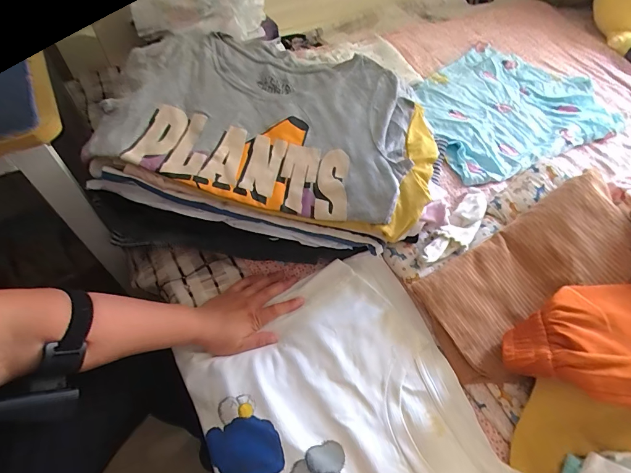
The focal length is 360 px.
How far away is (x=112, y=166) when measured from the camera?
0.446 metres

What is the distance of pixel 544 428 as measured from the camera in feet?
1.311

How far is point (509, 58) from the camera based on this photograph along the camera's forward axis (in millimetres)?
874

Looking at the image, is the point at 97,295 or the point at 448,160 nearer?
the point at 97,295

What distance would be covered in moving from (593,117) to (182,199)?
809 millimetres

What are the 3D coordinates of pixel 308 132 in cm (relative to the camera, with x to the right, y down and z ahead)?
(-1.0, -14.6, 51.1)

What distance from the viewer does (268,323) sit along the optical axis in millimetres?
497

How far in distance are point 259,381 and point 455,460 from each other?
24.0 centimetres

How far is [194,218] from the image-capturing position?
1.587ft

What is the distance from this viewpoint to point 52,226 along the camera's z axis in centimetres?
85.7

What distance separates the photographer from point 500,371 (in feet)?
1.402

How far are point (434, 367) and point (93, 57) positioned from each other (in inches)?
28.25

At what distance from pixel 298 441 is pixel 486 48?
0.938m

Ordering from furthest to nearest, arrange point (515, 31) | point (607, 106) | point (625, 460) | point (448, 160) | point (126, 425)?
1. point (515, 31)
2. point (607, 106)
3. point (448, 160)
4. point (126, 425)
5. point (625, 460)

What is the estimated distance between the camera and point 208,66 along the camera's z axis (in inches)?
20.30

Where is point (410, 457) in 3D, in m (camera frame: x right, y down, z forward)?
(0.105, 0.243, 0.400)

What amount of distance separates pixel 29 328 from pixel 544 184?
25.81 inches

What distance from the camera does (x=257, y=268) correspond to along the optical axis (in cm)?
54.4

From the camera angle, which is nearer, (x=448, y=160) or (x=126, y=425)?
(x=126, y=425)

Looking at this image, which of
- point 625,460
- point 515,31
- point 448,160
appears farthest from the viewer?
point 515,31

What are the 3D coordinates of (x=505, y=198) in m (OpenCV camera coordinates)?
(0.292, -0.058, 0.559)

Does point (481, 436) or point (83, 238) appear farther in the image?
point (83, 238)

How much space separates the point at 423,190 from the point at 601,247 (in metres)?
0.243
